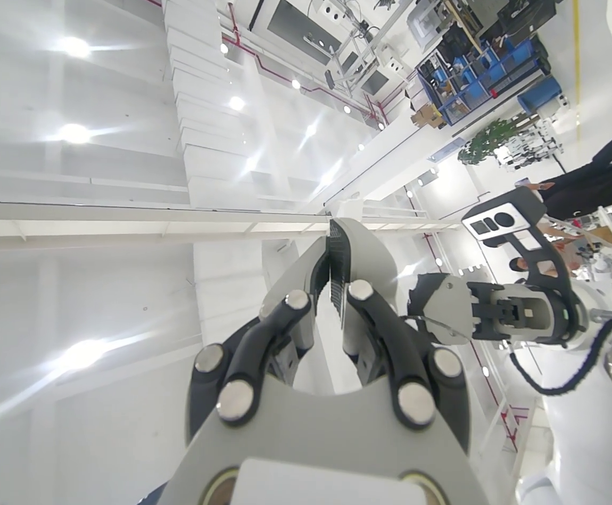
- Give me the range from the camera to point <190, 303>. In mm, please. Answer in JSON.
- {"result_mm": 4591}
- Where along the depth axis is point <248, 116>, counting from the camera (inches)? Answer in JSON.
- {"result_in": 206.5}
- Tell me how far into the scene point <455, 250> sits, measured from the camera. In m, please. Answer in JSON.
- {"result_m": 6.556}
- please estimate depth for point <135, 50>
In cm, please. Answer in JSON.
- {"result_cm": 414.7}
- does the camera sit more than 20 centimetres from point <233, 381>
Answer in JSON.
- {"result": false}
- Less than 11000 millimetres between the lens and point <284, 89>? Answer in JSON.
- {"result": true}
